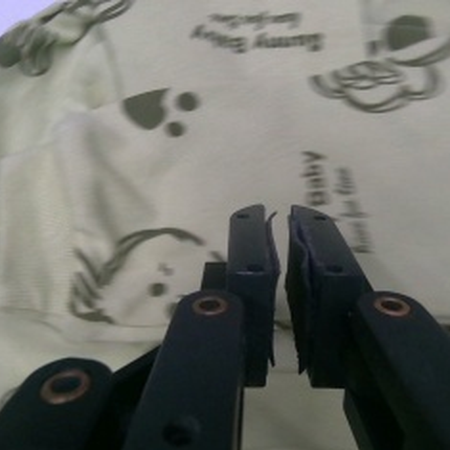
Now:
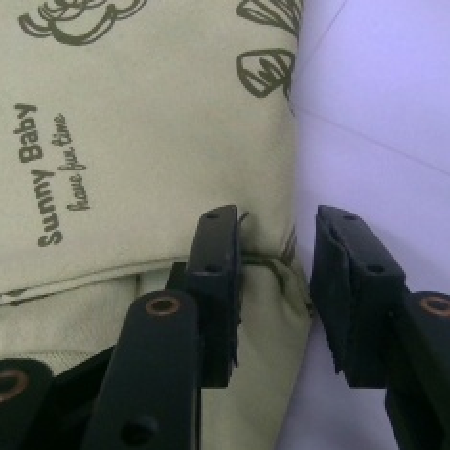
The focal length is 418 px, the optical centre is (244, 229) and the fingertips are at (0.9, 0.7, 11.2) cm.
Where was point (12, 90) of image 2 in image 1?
[304, 138]
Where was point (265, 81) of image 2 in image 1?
out of view
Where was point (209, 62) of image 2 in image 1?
out of view
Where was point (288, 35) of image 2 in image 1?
out of view
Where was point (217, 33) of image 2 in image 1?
out of view
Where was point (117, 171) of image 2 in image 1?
[395, 225]
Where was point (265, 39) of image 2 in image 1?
out of view
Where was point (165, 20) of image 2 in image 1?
out of view
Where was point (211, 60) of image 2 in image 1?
out of view
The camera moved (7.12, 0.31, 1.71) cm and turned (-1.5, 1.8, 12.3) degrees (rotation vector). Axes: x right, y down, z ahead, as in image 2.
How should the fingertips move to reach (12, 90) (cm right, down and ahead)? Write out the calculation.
Same point in image 1: (304, 138)
Lens distortion: small
With the camera's turn undone = (304, 138) rotated by (1.5, -1.8, -12.3) degrees = (269, 118)
Parallax in x = 269 - 12 = 257 px
Pixels from centre = 269 - 244 = 25 px
Depth = (focal length * move right - pixels from centre * move ahead) / parallax = (418 * 7.12 - 25 * 1.71) / 257 = (2976.16 - 42.75) / 257 = 2933.41 / 257 = 11.4 cm
Right of the camera = (x - centre x) * depth / focal length = (12 - 244) * 11.4 / 418 = -6.3 cm
Down from the camera = (y - centre y) * depth / focal length = (90 - 229) * 11.4 / 418 = -3.8 cm
From the fingertips = (right, down, depth) - fingertips = (-6.3, -3.8, 11.4) - (0.9, 0.7, 11.2) = (-7.2, -4.5, 0.2) cm
Is that point where the fingertips would close? no
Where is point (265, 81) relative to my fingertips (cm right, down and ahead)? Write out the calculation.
Same point in image 1: out of view, so can't triangulate
Depth by eye ~ 10.3 cm
Right of the camera = (x - centre x) * depth / focal length = (265 - 244) * 10.3 / 418 = 0.5 cm
Down from the camera = (y - centre y) * depth / focal length = (81 - 229) * 10.3 / 418 = -3.6 cm
From the fingertips = (right, down, depth) - fingertips = (0.5, -3.6, 10.3) - (0.9, 0.7, 11.2) = (-0.4, -4.3, -0.9) cm
Is that point where the fingertips would close? no
